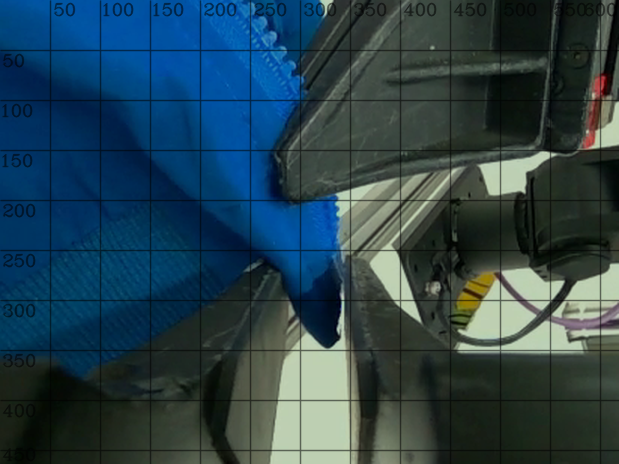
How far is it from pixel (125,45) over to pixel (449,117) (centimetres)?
8.1
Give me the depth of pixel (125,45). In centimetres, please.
11.9
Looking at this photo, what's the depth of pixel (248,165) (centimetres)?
12.7
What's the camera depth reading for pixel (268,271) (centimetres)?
13.3
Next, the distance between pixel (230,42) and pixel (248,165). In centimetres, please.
2.6
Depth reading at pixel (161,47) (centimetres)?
12.1
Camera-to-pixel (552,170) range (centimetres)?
42.5
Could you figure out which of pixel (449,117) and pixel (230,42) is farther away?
pixel (449,117)
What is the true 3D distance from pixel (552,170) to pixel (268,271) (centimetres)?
35.1
